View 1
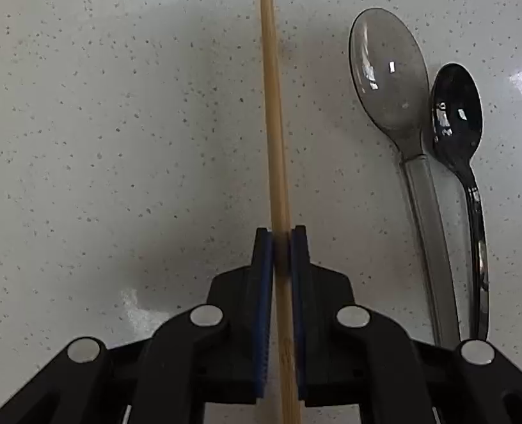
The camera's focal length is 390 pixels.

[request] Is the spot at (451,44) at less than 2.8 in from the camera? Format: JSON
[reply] {"estimate": false}
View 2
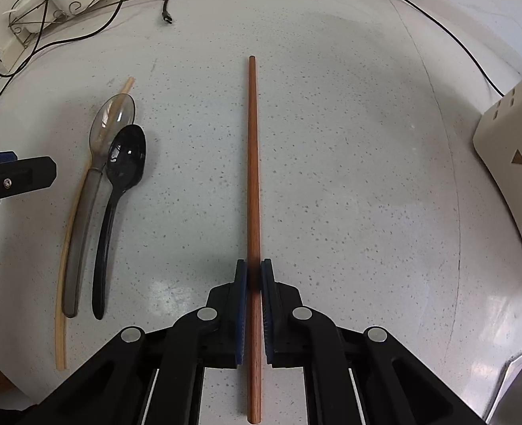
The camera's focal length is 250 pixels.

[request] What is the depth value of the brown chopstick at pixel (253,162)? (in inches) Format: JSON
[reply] {"estimate_in": 5.7}
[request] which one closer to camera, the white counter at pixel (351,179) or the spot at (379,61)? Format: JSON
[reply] {"estimate": "white counter at pixel (351,179)"}
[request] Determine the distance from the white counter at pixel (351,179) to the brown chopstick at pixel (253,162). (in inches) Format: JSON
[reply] {"estimate_in": 2.4}
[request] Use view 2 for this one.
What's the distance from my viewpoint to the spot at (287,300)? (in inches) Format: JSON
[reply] {"estimate_in": 3.6}
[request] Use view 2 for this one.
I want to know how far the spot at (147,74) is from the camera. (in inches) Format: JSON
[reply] {"estimate_in": 6.5}
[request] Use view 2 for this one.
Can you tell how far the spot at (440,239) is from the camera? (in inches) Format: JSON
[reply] {"estimate_in": 5.4}
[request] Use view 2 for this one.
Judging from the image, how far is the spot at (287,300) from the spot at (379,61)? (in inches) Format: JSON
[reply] {"estimate_in": 8.3}
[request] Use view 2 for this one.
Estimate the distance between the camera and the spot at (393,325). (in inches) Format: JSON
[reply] {"estimate_in": 4.9}
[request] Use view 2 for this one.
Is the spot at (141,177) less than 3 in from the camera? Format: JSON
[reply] {"estimate": false}
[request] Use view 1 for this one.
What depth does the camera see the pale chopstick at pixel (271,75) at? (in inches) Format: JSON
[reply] {"estimate_in": 5.3}
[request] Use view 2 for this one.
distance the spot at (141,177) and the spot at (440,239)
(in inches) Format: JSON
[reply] {"estimate_in": 8.0}
